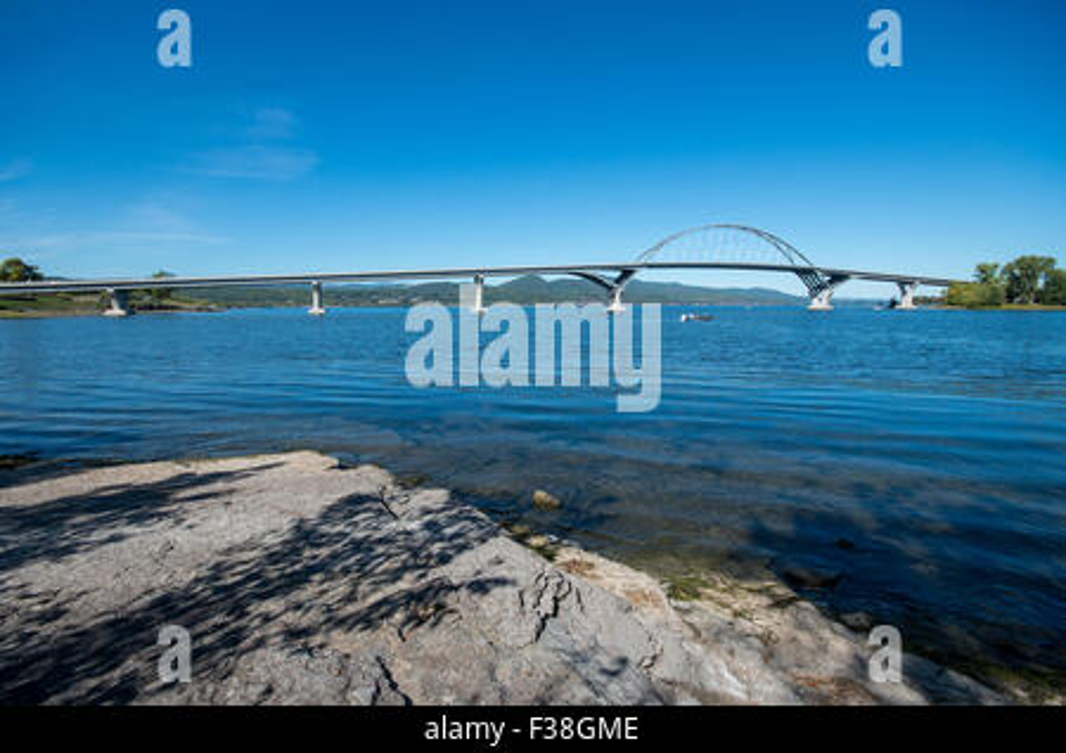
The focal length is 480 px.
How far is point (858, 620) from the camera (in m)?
5.742
